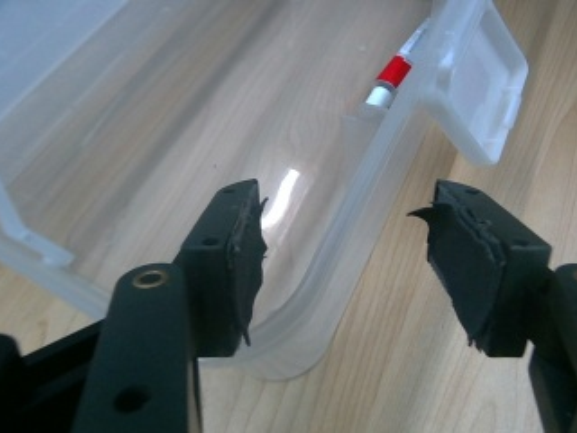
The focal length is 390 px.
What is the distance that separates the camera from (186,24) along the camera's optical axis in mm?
340

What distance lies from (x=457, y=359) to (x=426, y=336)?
1.7 centimetres

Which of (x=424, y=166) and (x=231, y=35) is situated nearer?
(x=424, y=166)

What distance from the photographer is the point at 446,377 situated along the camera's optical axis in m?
0.178

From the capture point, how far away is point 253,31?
1.056 ft

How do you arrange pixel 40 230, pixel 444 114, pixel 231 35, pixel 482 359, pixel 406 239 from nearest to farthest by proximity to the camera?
1. pixel 444 114
2. pixel 482 359
3. pixel 406 239
4. pixel 40 230
5. pixel 231 35

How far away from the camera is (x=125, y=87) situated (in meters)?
0.311

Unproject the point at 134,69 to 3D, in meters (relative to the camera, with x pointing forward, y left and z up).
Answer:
(0.321, 0.122, 0.117)

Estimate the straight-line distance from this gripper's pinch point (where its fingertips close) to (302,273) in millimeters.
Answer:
109

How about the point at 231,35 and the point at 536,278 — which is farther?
the point at 231,35

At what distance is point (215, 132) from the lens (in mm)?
274

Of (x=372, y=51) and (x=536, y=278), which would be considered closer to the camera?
(x=536, y=278)

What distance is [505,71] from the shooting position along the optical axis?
0.174 metres

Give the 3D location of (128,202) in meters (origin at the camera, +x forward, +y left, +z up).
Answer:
(0.257, 0.101, 0.009)

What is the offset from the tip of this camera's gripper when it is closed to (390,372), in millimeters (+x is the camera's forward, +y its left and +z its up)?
(73, -30, -72)

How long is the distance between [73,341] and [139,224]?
184mm

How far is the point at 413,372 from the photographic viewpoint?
181mm

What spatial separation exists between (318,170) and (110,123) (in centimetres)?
16.0

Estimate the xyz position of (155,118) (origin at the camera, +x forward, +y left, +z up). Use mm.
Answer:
(290, 95, 71)

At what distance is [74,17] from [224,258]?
15.20 inches

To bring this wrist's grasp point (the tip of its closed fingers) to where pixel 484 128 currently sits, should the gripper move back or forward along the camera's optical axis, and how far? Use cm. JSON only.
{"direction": "forward", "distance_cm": 4.7}

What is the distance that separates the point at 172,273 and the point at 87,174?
231 mm

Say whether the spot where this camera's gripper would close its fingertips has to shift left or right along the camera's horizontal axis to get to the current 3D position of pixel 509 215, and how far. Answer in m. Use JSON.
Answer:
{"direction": "right", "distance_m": 0.031}

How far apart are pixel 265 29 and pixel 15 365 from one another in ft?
1.024

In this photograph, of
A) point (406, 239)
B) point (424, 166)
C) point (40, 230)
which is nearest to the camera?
point (406, 239)

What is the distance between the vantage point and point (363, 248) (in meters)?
0.216

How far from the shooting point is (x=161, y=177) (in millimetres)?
262
